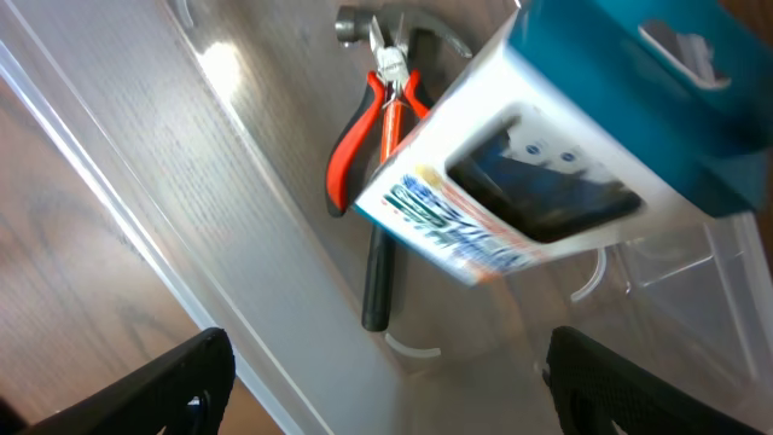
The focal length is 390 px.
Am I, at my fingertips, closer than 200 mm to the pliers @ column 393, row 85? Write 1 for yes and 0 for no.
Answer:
1
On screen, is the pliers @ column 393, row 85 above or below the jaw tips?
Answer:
above
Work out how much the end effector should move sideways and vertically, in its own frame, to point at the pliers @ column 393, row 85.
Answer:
4 mm right / 49 mm up
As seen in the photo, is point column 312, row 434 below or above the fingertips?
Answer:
below
